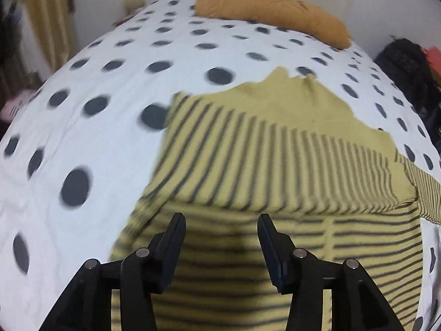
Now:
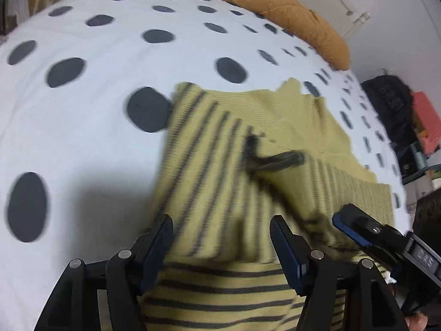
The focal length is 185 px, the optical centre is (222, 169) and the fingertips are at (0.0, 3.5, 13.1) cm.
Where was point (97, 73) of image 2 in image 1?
[117, 102]
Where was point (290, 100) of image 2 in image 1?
[276, 85]
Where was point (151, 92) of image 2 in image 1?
[154, 108]
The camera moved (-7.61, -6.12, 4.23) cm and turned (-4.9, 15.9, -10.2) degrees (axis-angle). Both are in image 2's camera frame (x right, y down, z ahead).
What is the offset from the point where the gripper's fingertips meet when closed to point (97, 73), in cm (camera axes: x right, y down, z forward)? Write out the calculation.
In image 1: (117, 102)
Lens distortion: too large to triangulate
Estimated depth ≈ 16.9 cm
Right of the camera ≈ -15.8 cm
Down from the camera ≈ -12.1 cm
From the fingertips = (right, down, depth) - fingertips = (-15.8, -12.1, 16.9) - (0.0, 3.5, 13.1) = (-15.8, -15.6, 3.8) cm
Would the fingertips close on that exact spot? no
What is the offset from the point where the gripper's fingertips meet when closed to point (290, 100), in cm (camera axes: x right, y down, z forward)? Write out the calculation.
In image 1: (276, 85)
Lens distortion: large, but it mostly cancels out here
Without the rotation = (276, 85) rotated by (4.9, -15.9, 10.2) degrees = (240, 77)
Parallax in x = 240 - 290 = -50 px
Pixels from centre = 240 - 222 = 18 px
Depth = (focal length · move right - pixels from centre · move ahead) / parallax = (185 · (-7.61) - 18 · 4.23) / (-50) = (-1407.85 - 76.14) / (-50) = -1483.99 / (-50) = 29.7 cm
Right of the camera ≈ 12.2 cm
Down from the camera ≈ -12.2 cm
From the fingertips = (right, down, depth) - fingertips = (12.2, -12.2, 29.7) - (0.0, 3.5, 13.1) = (12.2, -15.7, 16.6) cm
Would the fingertips close on that exact spot? no
